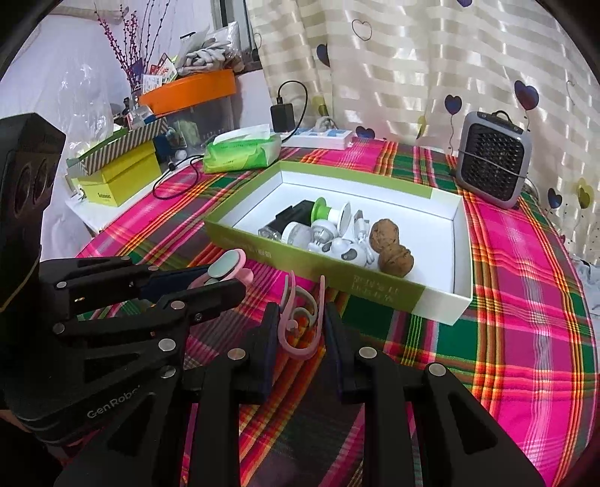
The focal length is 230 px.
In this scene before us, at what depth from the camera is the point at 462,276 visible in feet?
0.498

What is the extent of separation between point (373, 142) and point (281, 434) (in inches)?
20.63

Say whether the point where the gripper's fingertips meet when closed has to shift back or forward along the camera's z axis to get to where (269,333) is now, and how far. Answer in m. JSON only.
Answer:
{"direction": "back", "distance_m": 0.037}

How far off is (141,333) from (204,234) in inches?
7.73

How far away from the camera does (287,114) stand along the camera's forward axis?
0.443 meters

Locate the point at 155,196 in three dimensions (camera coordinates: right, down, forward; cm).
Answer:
(-26.3, -10.0, 35.7)

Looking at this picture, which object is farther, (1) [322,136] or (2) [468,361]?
(1) [322,136]

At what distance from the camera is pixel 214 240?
226mm

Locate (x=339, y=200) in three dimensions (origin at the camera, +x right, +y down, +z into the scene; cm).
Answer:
(5.0, -6.2, 27.4)

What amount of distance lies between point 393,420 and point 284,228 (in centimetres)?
18.2

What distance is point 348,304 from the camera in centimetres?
17.1

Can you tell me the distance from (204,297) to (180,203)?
273 millimetres

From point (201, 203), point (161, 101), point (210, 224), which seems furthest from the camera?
point (161, 101)

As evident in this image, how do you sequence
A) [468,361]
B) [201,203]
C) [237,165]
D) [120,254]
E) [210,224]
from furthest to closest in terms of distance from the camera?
[237,165] > [201,203] > [120,254] > [210,224] > [468,361]

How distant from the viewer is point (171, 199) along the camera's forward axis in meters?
0.341

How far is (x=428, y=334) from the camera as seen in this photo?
141 mm

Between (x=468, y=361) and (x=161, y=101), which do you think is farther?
(x=161, y=101)

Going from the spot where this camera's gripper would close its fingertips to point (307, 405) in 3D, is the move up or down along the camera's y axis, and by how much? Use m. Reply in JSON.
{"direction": "down", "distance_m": 0.058}

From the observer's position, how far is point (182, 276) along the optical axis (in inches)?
4.99

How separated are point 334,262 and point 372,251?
2.39 inches

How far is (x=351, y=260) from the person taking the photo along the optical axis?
17.4cm

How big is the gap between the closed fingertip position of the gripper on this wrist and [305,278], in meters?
0.063

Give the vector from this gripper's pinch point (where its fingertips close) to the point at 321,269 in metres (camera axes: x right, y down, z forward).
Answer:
(0.016, -0.023, 0.043)

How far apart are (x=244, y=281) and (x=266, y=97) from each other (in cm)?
58.5

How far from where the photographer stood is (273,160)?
0.376 meters

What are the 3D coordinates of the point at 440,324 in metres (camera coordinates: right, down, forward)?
(0.108, 0.056, 0.145)

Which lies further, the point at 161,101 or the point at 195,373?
the point at 161,101
